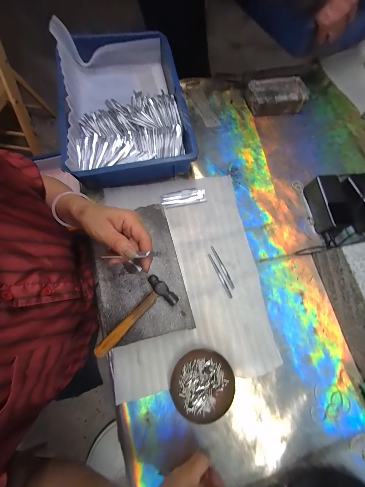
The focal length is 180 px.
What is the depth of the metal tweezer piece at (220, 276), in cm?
38.6
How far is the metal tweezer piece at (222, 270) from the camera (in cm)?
39.2
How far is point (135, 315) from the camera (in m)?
0.289
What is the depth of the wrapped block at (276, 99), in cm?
50.9
